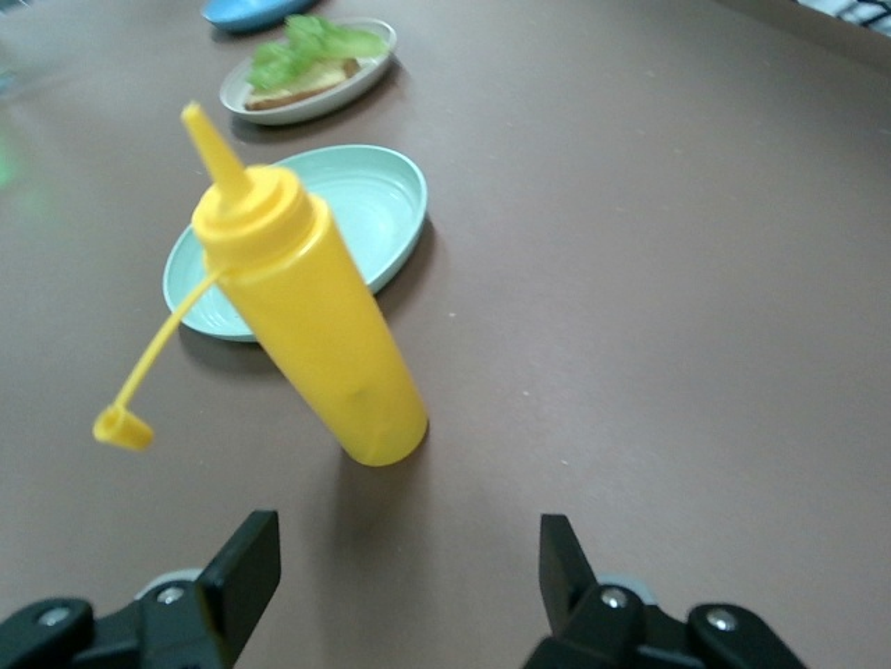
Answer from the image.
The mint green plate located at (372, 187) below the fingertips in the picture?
Nope.
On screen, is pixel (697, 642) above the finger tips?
Nope.
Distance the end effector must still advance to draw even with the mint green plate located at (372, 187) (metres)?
Approximately 0.274 metres.
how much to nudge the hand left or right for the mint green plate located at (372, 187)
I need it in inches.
1.8 inches left.
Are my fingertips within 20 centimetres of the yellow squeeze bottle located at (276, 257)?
Yep.
